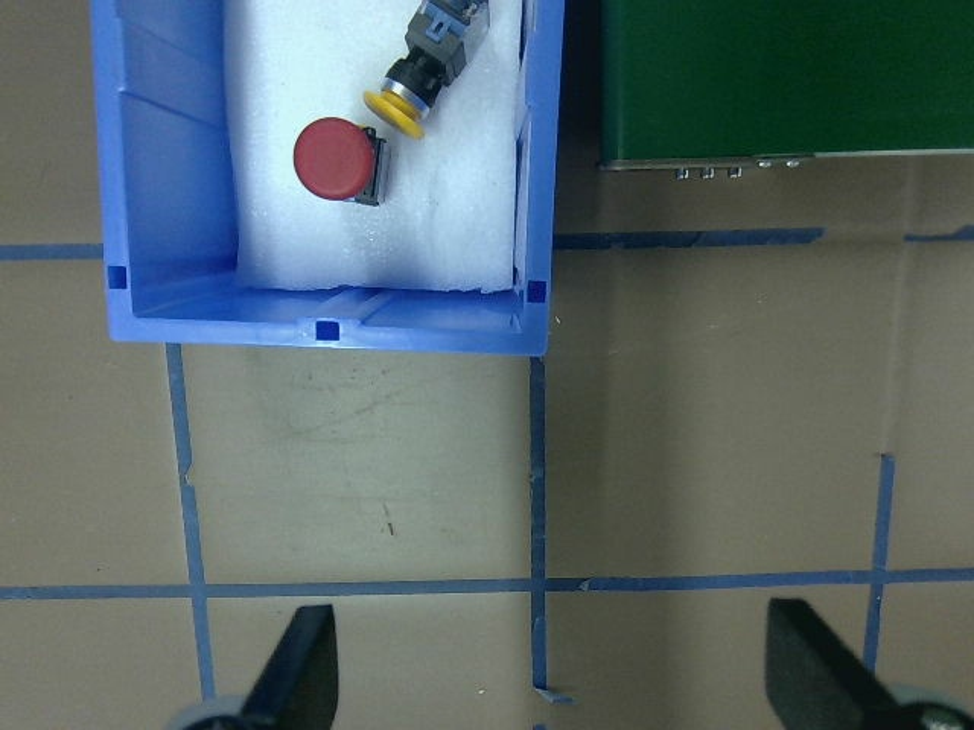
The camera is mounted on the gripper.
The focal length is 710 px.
* **alignment offset from the tool axis to the red-capped button:** left: 9 centimeters, then up: 14 centimeters
